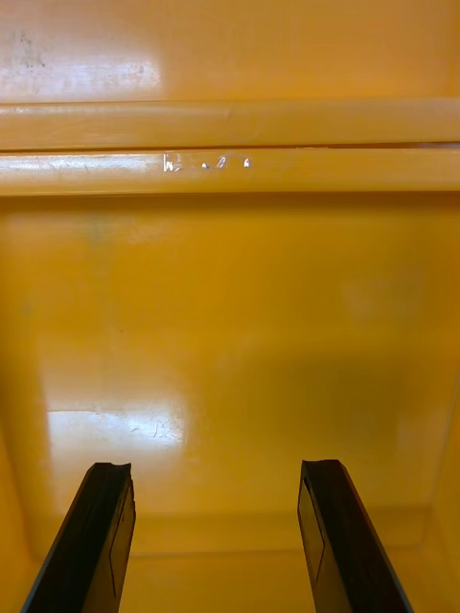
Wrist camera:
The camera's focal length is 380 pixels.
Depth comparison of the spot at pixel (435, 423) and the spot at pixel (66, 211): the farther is the spot at pixel (435, 423).
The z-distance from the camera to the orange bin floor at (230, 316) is 22.4 cm.
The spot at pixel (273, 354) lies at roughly 23.3 cm from the camera.
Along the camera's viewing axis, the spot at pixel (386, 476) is 26.5 cm out.
